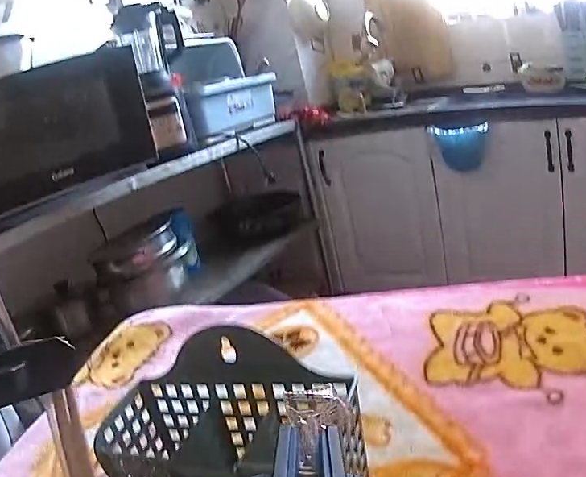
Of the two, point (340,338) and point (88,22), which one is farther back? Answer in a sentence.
Point (88,22) is the farther one.
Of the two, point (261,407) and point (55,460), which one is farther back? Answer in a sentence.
Point (55,460) is the farther one.
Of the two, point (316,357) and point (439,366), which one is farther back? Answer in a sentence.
Point (316,357) is the farther one.
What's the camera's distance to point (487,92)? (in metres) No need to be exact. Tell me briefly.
Looks like 1.73 m.
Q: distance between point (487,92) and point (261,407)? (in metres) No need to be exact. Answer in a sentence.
It's about 1.72 m.
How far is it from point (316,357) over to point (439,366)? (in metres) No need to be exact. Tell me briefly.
approx 0.15 m
